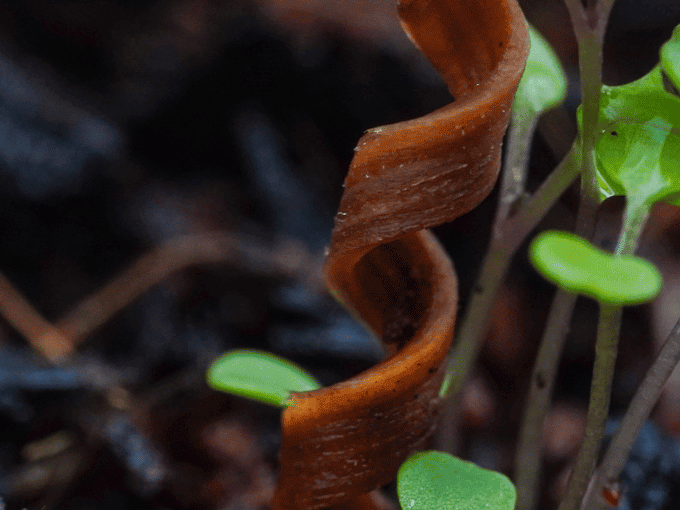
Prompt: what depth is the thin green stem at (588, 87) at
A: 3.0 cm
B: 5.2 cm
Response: B

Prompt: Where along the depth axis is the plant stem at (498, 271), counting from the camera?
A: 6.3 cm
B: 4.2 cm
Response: A

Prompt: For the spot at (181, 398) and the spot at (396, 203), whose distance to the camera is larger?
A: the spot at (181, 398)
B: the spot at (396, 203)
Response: A

